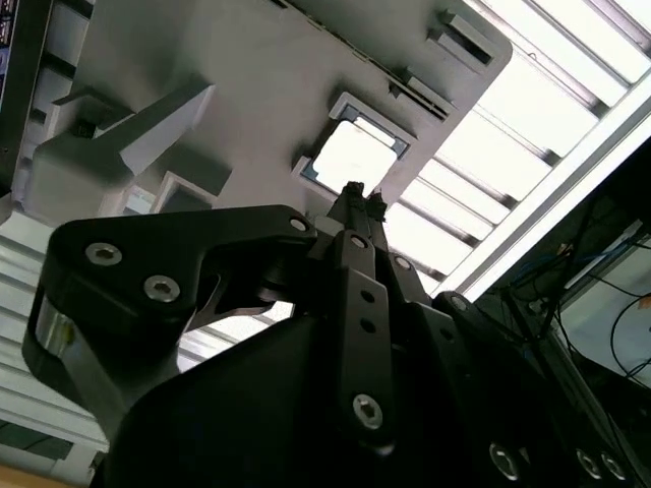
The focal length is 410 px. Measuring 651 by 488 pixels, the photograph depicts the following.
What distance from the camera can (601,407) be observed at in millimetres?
1066

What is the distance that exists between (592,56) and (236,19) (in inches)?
8.35

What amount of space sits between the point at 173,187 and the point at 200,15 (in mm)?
100

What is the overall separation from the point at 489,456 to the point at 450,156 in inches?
9.37

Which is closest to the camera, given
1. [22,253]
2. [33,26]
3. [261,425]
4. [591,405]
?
[261,425]

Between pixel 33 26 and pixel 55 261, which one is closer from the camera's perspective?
pixel 55 261

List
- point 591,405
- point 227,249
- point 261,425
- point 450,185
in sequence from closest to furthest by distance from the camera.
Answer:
point 261,425
point 227,249
point 450,185
point 591,405

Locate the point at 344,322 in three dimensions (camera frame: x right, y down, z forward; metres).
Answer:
(0.004, 0.016, 0.081)

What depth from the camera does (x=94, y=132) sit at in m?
0.250

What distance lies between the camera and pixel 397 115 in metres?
0.253

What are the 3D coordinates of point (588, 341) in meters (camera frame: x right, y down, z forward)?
(0.888, 0.332, 1.340)

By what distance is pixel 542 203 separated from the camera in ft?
0.960

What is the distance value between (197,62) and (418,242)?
19.8 centimetres

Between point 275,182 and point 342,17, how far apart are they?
0.110m

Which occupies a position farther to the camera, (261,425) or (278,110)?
(278,110)

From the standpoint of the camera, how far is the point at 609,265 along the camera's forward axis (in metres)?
1.160

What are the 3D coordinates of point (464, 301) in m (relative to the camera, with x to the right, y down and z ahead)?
(0.042, 0.018, 0.122)

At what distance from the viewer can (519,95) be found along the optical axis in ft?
0.828

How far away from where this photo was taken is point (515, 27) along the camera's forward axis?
0.764ft

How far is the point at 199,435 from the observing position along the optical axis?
5.6cm

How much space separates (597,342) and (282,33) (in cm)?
152.8

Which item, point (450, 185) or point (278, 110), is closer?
point (278, 110)

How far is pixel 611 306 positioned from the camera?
4.100 ft
